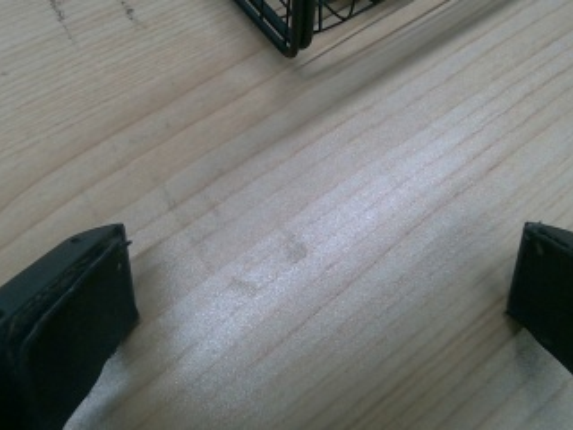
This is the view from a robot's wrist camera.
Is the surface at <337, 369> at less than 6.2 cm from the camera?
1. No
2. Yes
1. No
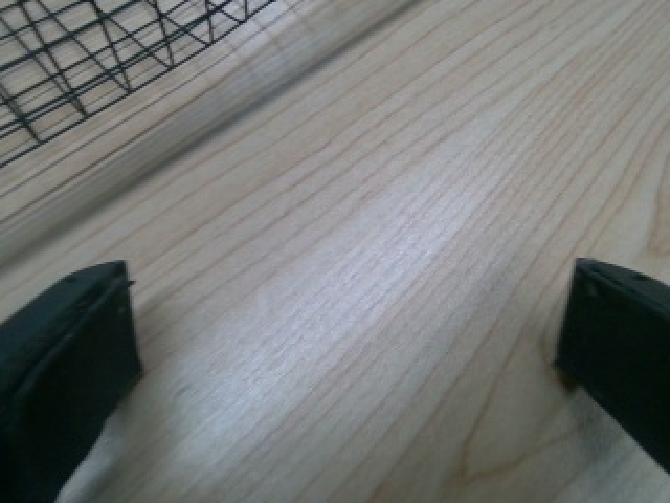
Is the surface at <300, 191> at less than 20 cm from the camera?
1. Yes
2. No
1. Yes
